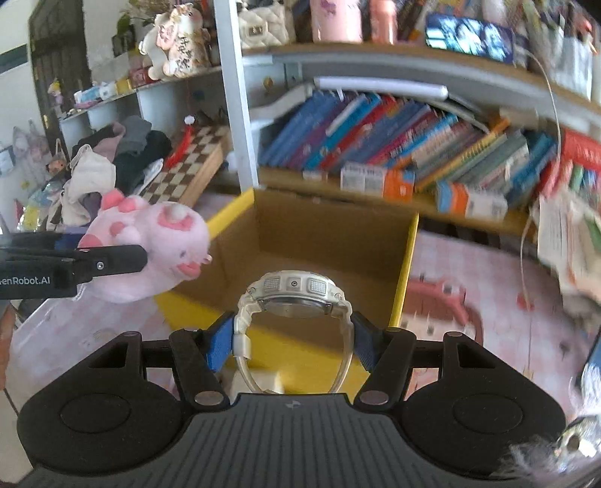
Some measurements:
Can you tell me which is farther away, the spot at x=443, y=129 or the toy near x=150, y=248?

spot at x=443, y=129

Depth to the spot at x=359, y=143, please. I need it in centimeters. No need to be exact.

53

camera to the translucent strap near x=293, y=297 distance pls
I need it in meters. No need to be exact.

0.13

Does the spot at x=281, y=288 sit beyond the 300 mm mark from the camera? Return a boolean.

False

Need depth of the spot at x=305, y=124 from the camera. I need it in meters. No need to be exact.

0.56

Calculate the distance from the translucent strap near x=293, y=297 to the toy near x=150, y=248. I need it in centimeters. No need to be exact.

11

